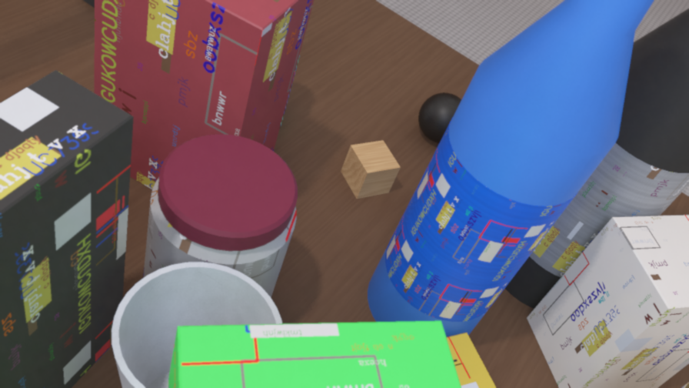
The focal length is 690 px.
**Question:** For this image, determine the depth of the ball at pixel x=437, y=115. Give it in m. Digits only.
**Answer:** 0.563

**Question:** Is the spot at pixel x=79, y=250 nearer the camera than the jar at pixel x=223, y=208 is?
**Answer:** yes

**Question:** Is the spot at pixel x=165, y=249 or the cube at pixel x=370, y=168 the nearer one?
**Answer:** spot at pixel x=165, y=249

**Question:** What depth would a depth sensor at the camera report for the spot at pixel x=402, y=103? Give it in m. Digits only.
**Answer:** 0.617

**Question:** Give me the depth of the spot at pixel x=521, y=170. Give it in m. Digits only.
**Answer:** 0.327

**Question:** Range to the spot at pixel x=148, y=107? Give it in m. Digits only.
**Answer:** 0.428

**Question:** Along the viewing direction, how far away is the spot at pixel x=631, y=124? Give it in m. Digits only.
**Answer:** 0.386

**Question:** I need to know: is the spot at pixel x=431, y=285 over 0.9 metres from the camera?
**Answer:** no

